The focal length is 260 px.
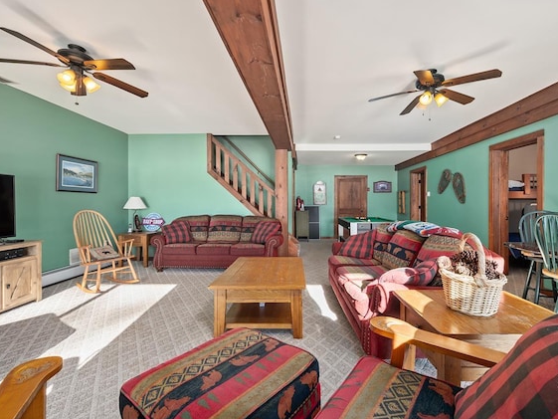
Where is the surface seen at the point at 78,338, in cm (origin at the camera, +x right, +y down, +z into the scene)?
(-161, 104, 216)

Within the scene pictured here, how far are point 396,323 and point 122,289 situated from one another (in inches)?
135

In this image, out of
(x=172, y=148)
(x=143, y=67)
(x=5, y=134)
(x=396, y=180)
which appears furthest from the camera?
(x=396, y=180)

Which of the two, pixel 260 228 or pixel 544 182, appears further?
pixel 260 228

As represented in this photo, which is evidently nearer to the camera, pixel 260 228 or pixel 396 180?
pixel 260 228

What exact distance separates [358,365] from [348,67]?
8.17 ft

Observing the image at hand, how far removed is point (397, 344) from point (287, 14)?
2.10 m

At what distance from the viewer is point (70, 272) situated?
3.90 m

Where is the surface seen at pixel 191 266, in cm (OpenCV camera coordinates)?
(-140, 91, 423)

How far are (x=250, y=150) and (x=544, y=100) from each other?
4886 millimetres

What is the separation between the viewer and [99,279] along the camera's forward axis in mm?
3315

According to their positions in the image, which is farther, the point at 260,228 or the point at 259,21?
the point at 260,228

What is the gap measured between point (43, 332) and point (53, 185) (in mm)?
2333

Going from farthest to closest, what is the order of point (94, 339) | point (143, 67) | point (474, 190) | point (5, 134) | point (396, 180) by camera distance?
point (396, 180)
point (474, 190)
point (5, 134)
point (143, 67)
point (94, 339)

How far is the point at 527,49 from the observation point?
2.11m

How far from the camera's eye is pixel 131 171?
17.3ft

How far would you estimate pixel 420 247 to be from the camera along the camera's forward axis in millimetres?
2195

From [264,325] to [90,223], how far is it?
3.32 meters

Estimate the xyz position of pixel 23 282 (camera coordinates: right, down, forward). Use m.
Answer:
(-2.68, 0.76, 2.87)

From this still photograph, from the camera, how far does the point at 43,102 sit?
3619 mm

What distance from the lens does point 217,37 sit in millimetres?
2102

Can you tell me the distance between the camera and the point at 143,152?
5.27 m

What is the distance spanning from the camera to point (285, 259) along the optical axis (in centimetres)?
285
